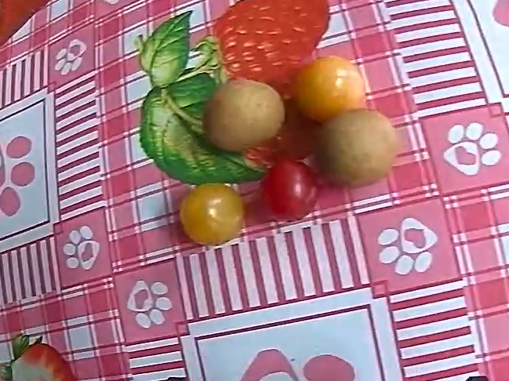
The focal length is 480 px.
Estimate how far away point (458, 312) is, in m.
0.155
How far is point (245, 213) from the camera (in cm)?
17.0
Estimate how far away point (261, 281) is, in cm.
16.8
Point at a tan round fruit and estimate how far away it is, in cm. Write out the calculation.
Pixel: (243, 116)
Endpoints: (204, 115), (284, 115)
Size in pixels = 284 − 204 = 80 px
True size ≈ 2.7 cm
Distance from the camera = focal length × true size ÷ size in pixels = 480 × 2.7 ÷ 80 = 16.2 cm
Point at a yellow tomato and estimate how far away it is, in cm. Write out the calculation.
Pixel: (330, 88)
Endpoints: (295, 99), (361, 74)
Size in pixels = √((361 − 295)² + (99 − 74)²) = 71 px
True size ≈ 2.3 cm
Distance from the camera = focal length × true size ÷ size in pixels = 480 × 2.3 ÷ 71 = 15.5 cm
